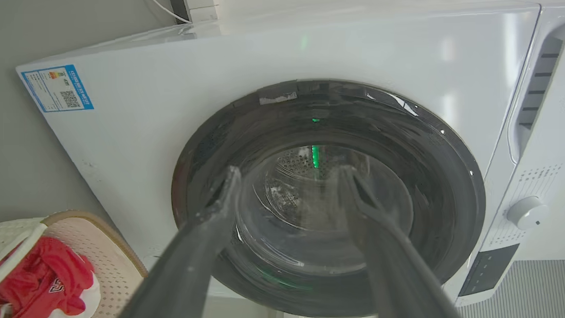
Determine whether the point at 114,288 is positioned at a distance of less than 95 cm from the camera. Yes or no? Yes.
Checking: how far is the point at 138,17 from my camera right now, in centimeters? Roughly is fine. 72 cm from the camera.
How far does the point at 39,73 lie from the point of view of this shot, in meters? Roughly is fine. Roughly 0.40 m from the viewpoint.
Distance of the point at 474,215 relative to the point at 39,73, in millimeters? Approximately 694 mm.
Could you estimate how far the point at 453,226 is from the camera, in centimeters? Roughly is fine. Somewhere near 36 cm.
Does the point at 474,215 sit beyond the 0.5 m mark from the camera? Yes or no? No.
